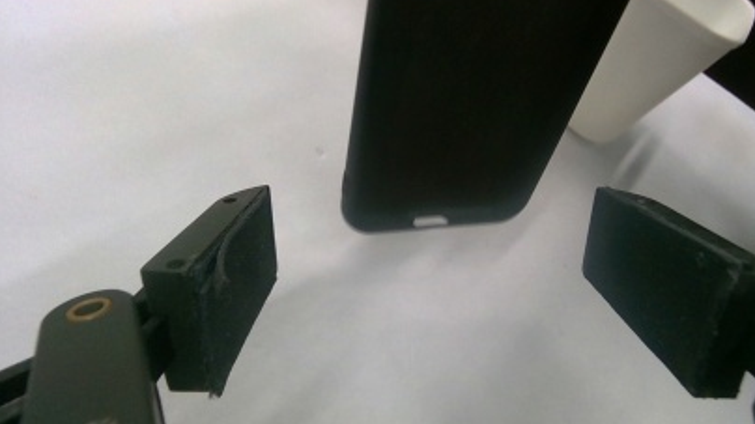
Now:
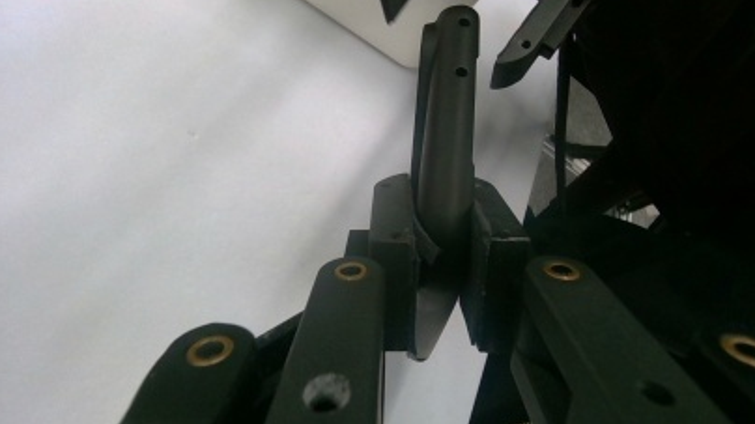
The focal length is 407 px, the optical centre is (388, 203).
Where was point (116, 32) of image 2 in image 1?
[274, 38]
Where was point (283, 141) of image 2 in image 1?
hidden
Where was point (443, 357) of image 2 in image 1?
out of view
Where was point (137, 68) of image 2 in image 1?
[283, 73]
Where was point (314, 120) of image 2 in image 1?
hidden
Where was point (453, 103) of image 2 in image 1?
moved
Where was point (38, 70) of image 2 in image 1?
[185, 54]
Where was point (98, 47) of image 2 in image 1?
[251, 47]
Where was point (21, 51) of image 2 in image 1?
[178, 35]
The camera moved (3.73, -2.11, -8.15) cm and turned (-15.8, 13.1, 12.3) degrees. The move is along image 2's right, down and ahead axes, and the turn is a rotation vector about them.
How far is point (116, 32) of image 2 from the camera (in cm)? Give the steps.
In image 1: (274, 38)
Lens distortion: small
With the camera's turn undone = (274, 38) rotated by (15.8, -13.1, -12.3) degrees = (74, -94)
Disparity in y = -94 - 32 = -126 px
Pixels from centre = -94 - 203 = -297 px
Depth = (focal length * move down - pixels from centre * move ahead) / disparity = (407 * (-2.11) - (-297) * (-8.15)) / (-126) = (-858.77 - 2420.55) / (-126) = -3279.32 / (-126) = 26.0 cm
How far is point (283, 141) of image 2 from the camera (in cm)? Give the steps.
In image 1: hidden, so can't triangulate
Depth by eye ≈ 28.4 cm
